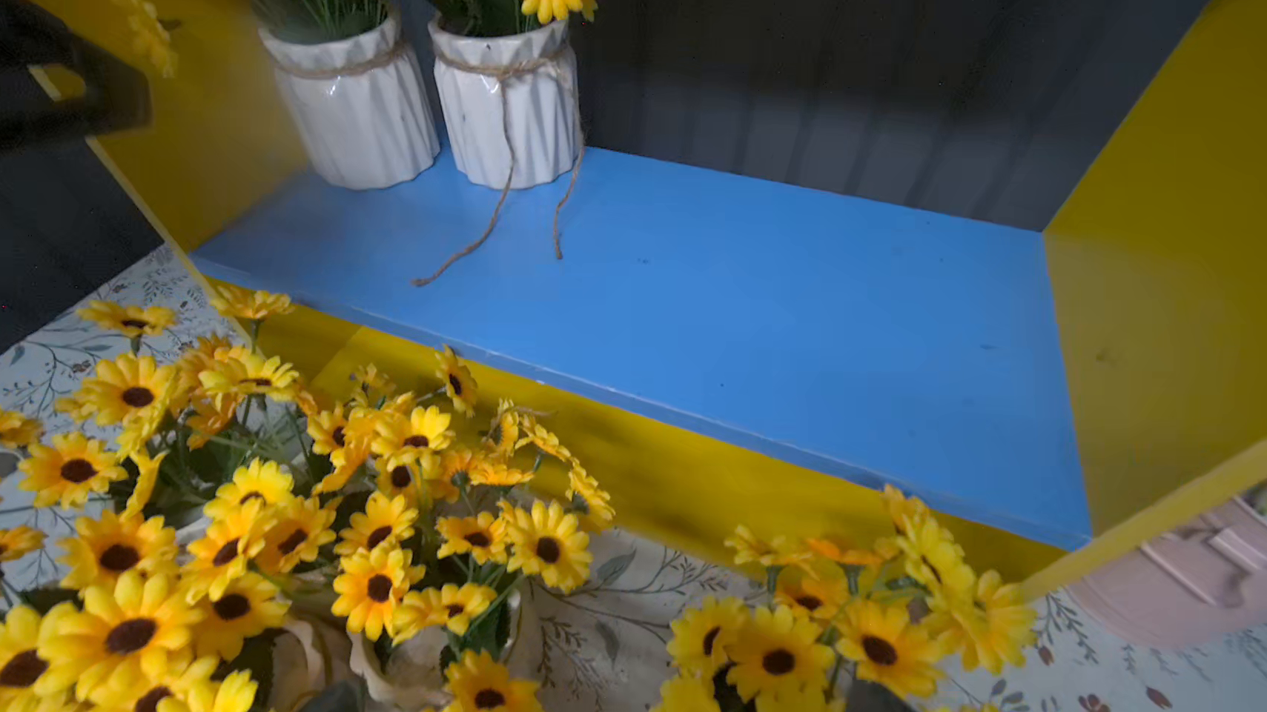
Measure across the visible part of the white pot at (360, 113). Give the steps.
Real span ≈ 8.7 cm
Edge pixels: (293, 119), (419, 73)
Span in the image = √((419 − 293)² + (119 − 73)²) = 134 px
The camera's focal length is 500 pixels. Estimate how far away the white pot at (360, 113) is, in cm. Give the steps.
Distance = focal length × real span ÷ span in the image = 500 × 8.7 ÷ 134 = 32.5 cm
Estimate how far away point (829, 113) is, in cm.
47.7
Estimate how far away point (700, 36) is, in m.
0.475
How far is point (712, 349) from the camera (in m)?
0.268
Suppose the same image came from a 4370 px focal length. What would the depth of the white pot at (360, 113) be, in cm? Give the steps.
Distance = focal length × real span ÷ span in the image = 4370 × 8.7 ÷ 134 = 283.7 cm
